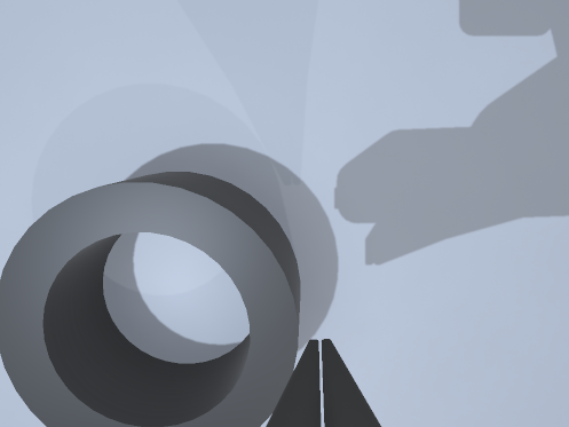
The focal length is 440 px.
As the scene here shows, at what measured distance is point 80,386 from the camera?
17.6 centimetres

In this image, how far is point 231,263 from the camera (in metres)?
0.159

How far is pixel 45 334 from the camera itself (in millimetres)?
168

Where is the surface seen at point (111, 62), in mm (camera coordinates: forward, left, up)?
(196, 75, 66)

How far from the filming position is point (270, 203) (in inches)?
7.98

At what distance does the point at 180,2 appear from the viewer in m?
0.190

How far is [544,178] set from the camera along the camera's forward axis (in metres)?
0.194

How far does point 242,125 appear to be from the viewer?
7.78 inches

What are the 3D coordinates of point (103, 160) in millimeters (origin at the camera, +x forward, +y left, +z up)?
(204, 81, 24)

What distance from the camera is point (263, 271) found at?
0.158 metres

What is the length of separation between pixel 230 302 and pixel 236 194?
0.057m

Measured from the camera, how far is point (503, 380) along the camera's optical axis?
0.212 meters

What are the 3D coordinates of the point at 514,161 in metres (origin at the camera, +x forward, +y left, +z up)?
(0.194, -0.103, 0.023)
